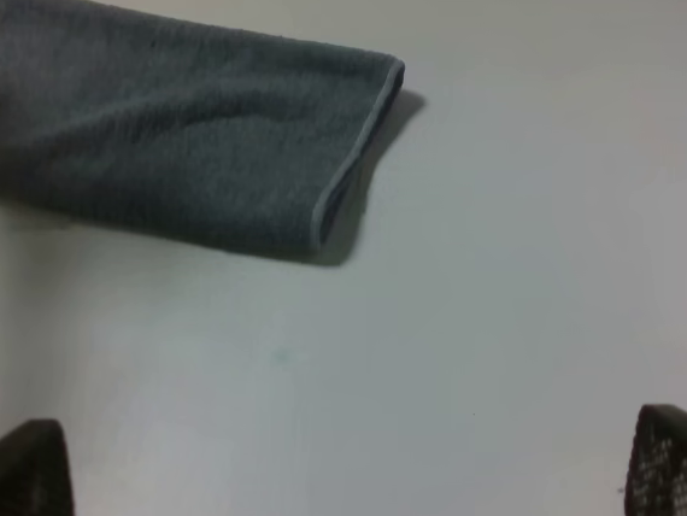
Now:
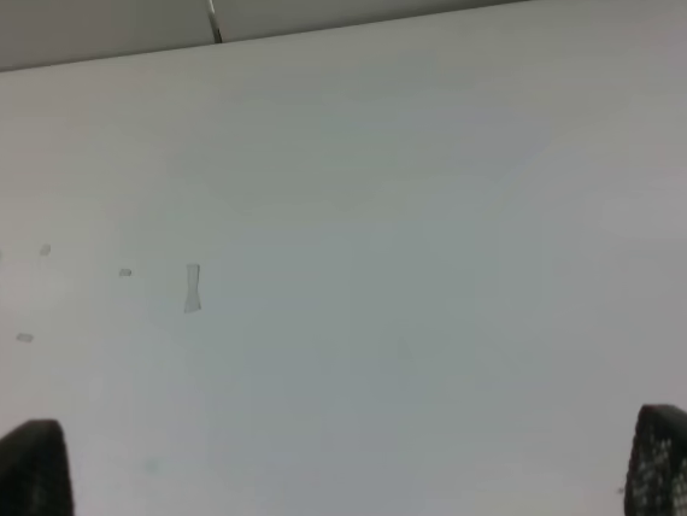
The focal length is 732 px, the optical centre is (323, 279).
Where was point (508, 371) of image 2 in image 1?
[682, 377]
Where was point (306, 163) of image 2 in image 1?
[520, 88]
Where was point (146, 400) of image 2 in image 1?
[296, 291]
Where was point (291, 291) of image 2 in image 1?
[467, 222]
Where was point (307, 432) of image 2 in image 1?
[447, 372]
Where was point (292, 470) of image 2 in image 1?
[421, 405]
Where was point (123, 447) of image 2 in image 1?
[264, 330]
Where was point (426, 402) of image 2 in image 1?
[581, 381]
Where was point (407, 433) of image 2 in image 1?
[552, 407]
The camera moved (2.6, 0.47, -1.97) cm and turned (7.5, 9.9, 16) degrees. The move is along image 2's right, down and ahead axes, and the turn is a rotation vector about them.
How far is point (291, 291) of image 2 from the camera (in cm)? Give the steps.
In image 1: (467, 222)
Lens distortion: small
Corrected for the turn = (467, 222) rotated by (-7.5, -9.9, -16) degrees = (332, 298)
Disparity in x = 332 - 291 = 41 px
Pixels from centre = 332 - 323 = 9 px
Depth = (focal length * move right - pixels from centre * move ahead) / disparity = (732 * 2.6 - 9 * (-1.97)) / 41 = (1903.2 - (-17.73)) / 41 = 1920.93 / 41 = 46.9 cm
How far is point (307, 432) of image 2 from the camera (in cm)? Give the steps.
In image 1: (447, 372)
Lens distortion: small
Corrected for the turn = (447, 372) rotated by (-7.5, -9.9, -16) degrees = (356, 447)
Disparity in x = 356 - 307 = 49 px
Pixels from centre = 356 - 323 = 33 px
Depth = (focal length * move right - pixels from centre * move ahead) / disparity = (732 * 2.6 - 33 * (-1.97)) / 49 = (1903.2 - (-65.01)) / 49 = 1968.21 / 49 = 40.2 cm
